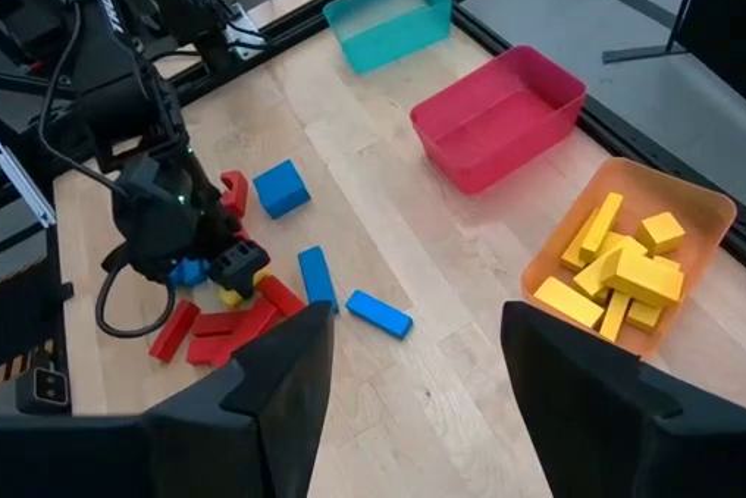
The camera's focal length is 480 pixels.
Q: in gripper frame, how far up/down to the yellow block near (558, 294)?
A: The TCP, moving up or down in the end effector's frame to center on the yellow block near (558, 294), needs to go 15.8 cm down.
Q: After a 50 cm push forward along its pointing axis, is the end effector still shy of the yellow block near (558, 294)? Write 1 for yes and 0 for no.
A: 0
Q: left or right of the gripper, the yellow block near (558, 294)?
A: To bring the tool in line with the yellow block near (558, 294), nudge it right.
